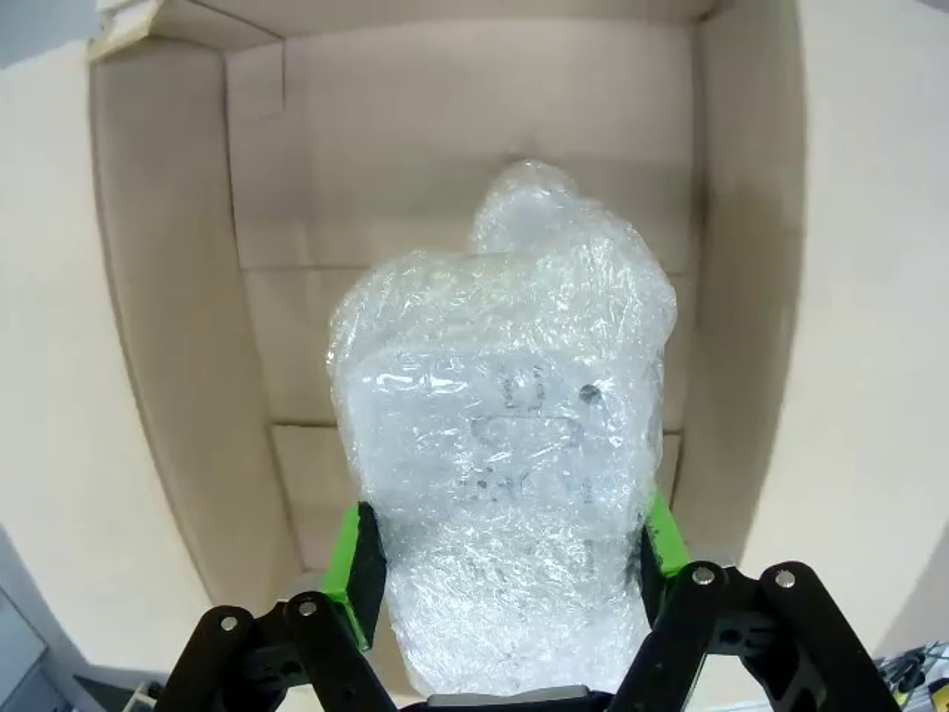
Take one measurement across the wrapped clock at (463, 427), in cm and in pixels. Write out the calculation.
Actual size: about 7.8 cm
Edge pixels: (340, 427), (660, 427)
Size in the image = 660 - 340 = 320 px
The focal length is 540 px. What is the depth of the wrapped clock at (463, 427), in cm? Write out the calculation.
Distance from the camera = focal length * actual size / size in the image = 540 * 7.8 / 320 = 13.2 cm
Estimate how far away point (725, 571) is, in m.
0.098
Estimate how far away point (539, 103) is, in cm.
22.9
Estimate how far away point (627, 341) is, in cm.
11.3
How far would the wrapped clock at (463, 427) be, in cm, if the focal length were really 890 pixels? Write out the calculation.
Distance from the camera = focal length * actual size / size in the image = 890 * 7.8 / 320 = 21.7 cm
